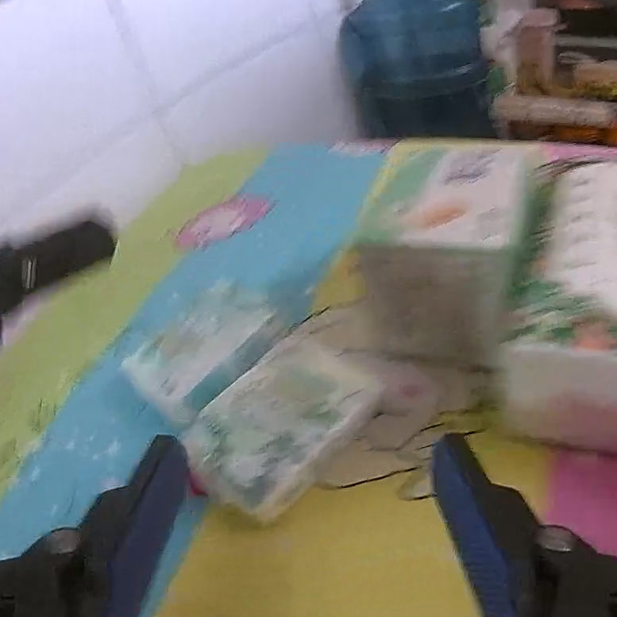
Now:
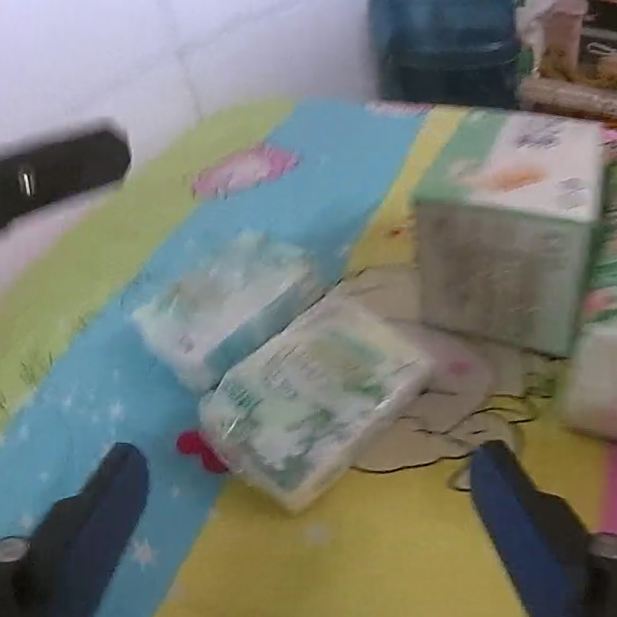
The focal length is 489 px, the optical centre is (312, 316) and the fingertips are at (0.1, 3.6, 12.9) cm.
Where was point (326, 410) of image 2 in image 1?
[286, 435]
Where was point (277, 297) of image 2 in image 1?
[246, 340]
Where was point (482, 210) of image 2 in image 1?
[411, 247]
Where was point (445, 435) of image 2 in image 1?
[396, 451]
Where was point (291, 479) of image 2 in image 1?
[256, 496]
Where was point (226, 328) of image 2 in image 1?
[202, 371]
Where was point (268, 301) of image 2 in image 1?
[238, 344]
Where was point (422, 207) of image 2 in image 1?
[362, 250]
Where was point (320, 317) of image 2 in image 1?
[281, 355]
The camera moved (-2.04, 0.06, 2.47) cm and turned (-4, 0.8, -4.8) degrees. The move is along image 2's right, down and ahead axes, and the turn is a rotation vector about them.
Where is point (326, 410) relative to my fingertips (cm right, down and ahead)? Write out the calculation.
In image 1: (286, 435)
Lens distortion: small
Without the rotation = (286, 435) rotated by (4, -0.8, 4.8) degrees = (271, 397)
Disparity in x = 271 - 326 = -55 px
Pixels from centre = 271 - 312 = -41 px
Depth = (focal length * move right - pixels from centre * move ahead) / disparity = (489 * (-2.04) - (-41) * 2.47) / (-55) = (-997.56 - (-101.27)) / (-55) = -896.29 / (-55) = 16.3 cm
Right of the camera = (x - centre x) * depth / focal length = (326 - 312) * 16.3 / 489 = 0.5 cm
Down from the camera = (y - centre y) * depth / focal length = (410 - 316) * 16.3 / 489 = 3.1 cm
From the fingertips = (right, down, depth) - fingertips = (0.5, 3.1, 16.3) - (0.1, 3.6, 12.9) = (0.4, -0.5, 3.4) cm
If I closed now, would that point be between the fingertips? no
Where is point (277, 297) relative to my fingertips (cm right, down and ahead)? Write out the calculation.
In image 1: (246, 340)
Lens distortion: small
Without the rotation = (246, 340) rotated by (4, -0.8, 4.8) degrees = (239, 300)
Disparity in x = 239 - 277 = -38 px
Pixels from centre = 239 - 312 = -73 px
Depth = (focal length * move right - pixels from centre * move ahead) / disparity = (489 * (-2.04) - (-73) * 2.47) / (-38) = (-997.56 - (-180.31)) / (-38) = -817.25 / (-38) = 21.5 cm
Right of the camera = (x - centre x) * depth / focal length = (277 - 312) * 21.5 / 489 = -1.5 cm
Down from the camera = (y - centre y) * depth / focal length = (297 - 316) * 21.5 / 489 = -0.8 cm
From the fingertips = (right, down, depth) - fingertips = (-1.5, -0.8, 21.5) - (0.1, 3.6, 12.9) = (-1.6, -4.4, 8.6) cm
If I closed now, would that point be between the fingertips? no
